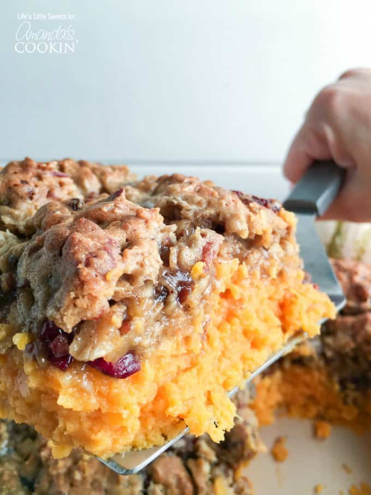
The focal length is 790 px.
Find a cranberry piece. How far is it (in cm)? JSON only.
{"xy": [118, 366], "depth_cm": 22.7}
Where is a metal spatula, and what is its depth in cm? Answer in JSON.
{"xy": [314, 264], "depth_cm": 31.9}
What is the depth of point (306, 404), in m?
0.366
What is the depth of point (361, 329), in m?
0.353
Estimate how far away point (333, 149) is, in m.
0.341
